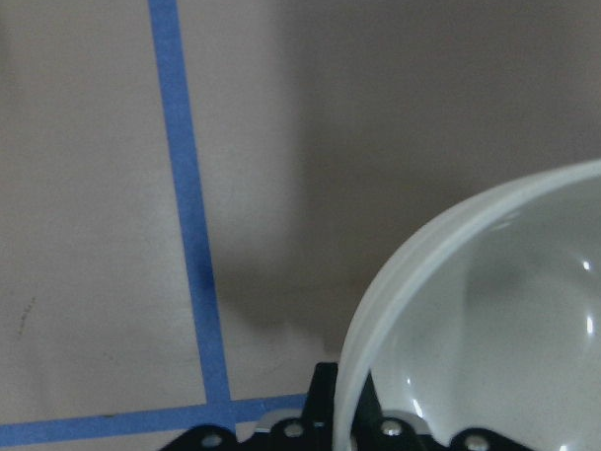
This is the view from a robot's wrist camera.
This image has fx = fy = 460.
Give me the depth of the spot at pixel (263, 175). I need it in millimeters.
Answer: 174 millimeters or so.
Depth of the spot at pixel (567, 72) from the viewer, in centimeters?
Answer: About 17.4 centimeters.
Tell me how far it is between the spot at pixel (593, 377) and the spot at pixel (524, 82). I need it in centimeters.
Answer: 11.9 centimeters or so.
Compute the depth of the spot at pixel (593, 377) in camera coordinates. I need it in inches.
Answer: I'd estimate 7.1 inches.
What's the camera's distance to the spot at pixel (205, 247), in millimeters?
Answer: Estimated at 178 millimeters.
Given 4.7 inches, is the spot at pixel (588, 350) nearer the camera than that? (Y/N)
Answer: N
